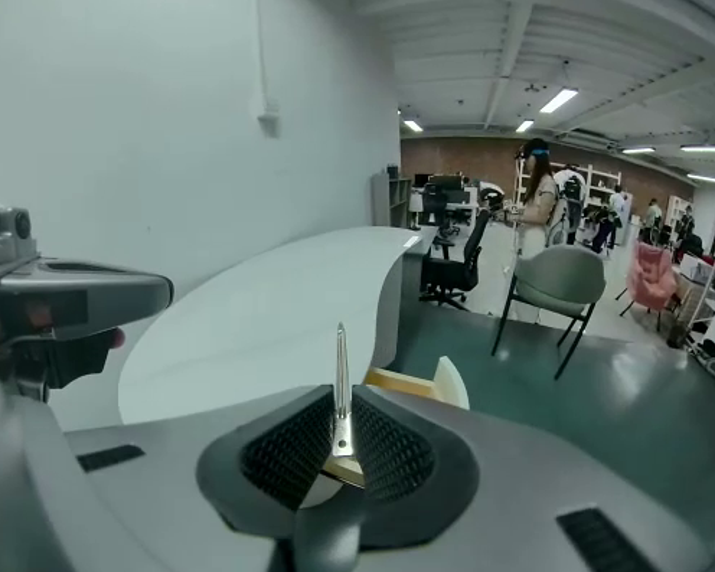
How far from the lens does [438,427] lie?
0.217 feet

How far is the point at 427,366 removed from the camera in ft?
4.025

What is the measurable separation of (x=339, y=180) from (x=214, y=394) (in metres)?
1.268

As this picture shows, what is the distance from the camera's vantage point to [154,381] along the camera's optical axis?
0.283 m

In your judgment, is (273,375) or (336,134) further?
(336,134)

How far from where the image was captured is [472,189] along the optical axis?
3558mm

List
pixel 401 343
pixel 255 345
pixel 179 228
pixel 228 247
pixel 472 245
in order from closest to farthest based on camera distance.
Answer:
1. pixel 255 345
2. pixel 179 228
3. pixel 228 247
4. pixel 401 343
5. pixel 472 245

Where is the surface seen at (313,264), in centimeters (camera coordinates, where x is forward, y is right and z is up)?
(71.2, -14.6, 7.1)

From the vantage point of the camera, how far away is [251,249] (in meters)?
0.797

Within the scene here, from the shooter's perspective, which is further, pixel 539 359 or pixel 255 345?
pixel 539 359

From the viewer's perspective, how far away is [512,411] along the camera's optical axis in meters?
0.906

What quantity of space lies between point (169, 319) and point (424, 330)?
4.765ft

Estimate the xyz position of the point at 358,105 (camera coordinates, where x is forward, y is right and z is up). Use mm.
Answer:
(1257, 19, 1257)

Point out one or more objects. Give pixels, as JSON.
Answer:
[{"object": "metal clip", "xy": [340, 395]}]

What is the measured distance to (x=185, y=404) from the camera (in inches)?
10.14

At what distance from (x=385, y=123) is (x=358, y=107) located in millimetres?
564

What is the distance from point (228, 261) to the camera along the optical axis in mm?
713

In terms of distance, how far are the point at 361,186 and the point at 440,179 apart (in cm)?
284.9
